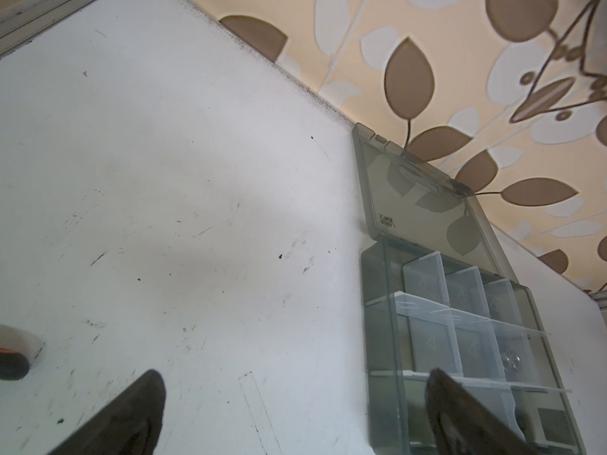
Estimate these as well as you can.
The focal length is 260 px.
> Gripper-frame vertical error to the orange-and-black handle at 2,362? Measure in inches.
Go 1.5 in down.
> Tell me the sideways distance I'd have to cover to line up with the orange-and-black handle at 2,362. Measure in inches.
Maybe 6.5 in to the left.
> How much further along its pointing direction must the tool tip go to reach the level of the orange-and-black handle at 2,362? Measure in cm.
It's 3.9 cm.
